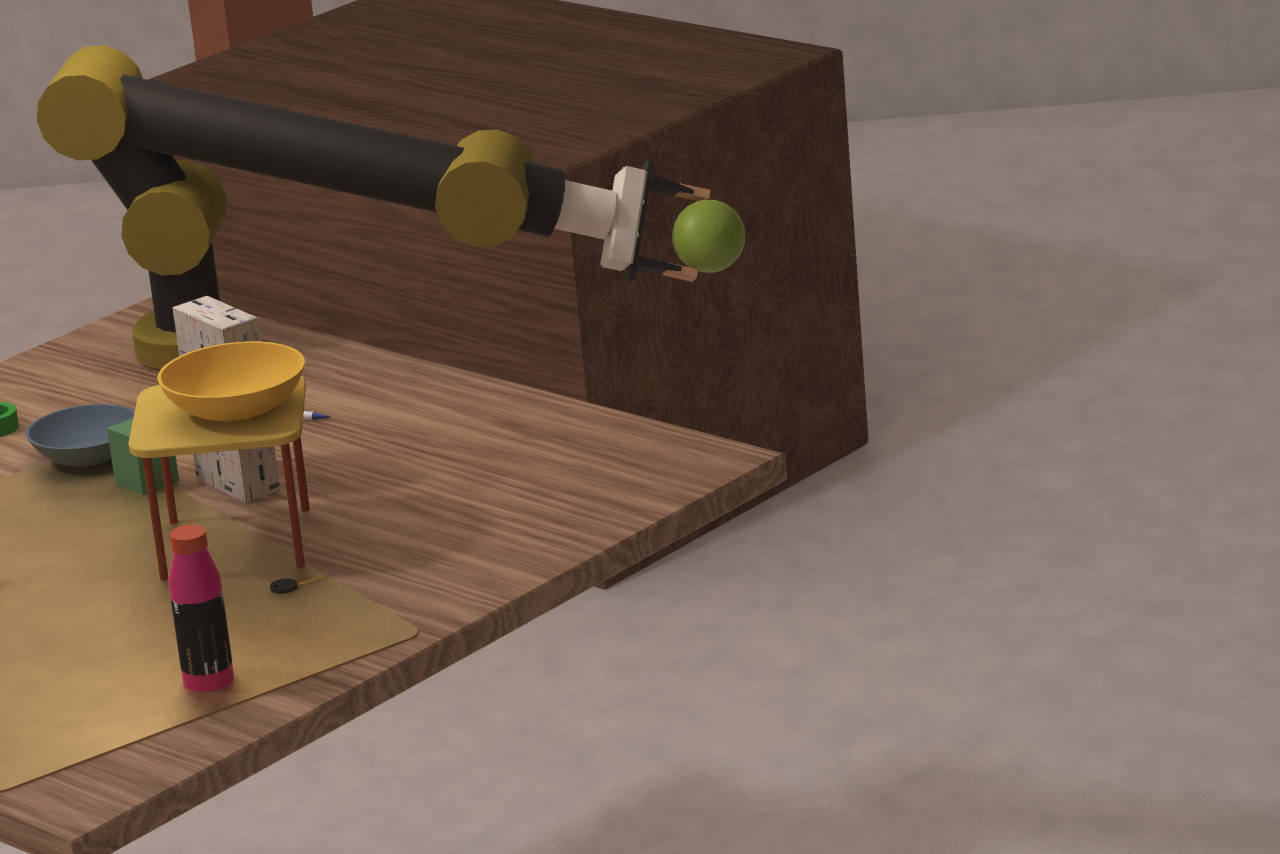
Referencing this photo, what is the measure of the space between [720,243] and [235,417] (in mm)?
630

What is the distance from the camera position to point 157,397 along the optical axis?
11.459 ft

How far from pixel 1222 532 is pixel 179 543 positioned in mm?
2273

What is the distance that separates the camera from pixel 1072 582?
504.5cm

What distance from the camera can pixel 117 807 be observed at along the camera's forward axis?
305.6 cm

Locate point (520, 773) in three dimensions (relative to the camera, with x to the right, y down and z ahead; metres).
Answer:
(-0.144, 0.417, 4.685)

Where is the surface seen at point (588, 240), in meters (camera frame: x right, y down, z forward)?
(-0.066, -0.238, 4.974)

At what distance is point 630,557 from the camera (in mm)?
3453

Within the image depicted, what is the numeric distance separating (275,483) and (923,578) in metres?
1.657

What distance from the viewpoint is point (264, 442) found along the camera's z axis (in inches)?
133.15

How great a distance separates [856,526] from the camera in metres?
5.263

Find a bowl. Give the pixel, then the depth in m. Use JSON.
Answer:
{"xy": [232, 379], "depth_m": 3.488}

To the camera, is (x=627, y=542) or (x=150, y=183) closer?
(x=627, y=542)

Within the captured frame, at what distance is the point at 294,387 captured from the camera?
11.231 ft

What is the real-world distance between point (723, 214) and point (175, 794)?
1.009 metres

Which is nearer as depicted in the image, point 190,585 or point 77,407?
point 190,585

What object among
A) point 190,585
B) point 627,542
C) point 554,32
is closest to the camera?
point 190,585

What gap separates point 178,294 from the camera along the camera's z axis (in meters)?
3.900
